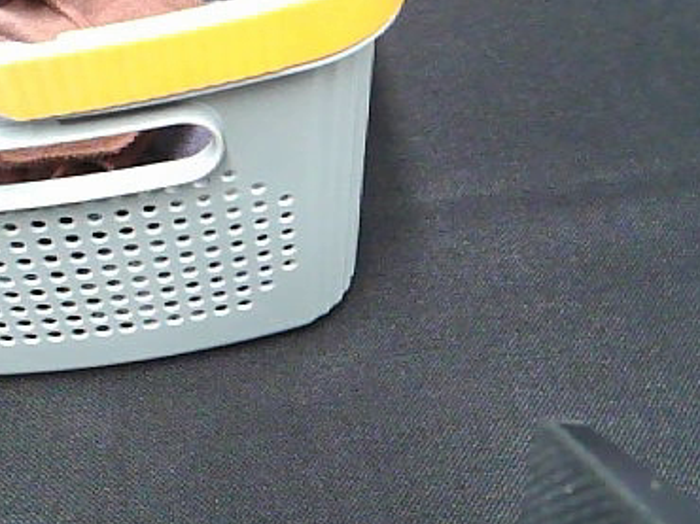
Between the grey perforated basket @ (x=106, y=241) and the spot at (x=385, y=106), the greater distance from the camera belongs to the spot at (x=385, y=106).
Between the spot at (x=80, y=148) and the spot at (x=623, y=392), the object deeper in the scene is the spot at (x=623, y=392).
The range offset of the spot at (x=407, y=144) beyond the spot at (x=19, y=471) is 13 centimetres.
